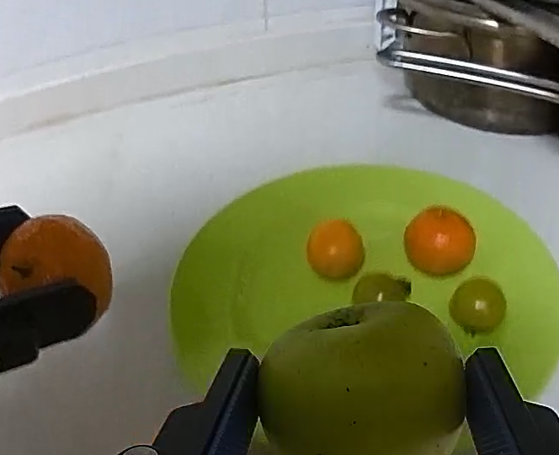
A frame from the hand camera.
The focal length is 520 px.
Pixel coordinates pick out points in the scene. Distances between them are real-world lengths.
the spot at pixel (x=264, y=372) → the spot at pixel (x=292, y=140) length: 34.4 cm
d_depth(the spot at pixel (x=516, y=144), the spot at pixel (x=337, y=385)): 31.3 cm
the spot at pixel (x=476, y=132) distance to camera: 43.1 cm
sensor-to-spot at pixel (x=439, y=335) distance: 10.8 cm
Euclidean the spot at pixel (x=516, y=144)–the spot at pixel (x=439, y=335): 36.2 cm
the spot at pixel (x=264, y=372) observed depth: 11.4 cm
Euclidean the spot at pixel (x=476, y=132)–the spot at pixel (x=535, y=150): 5.5 cm
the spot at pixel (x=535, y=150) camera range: 40.6 cm
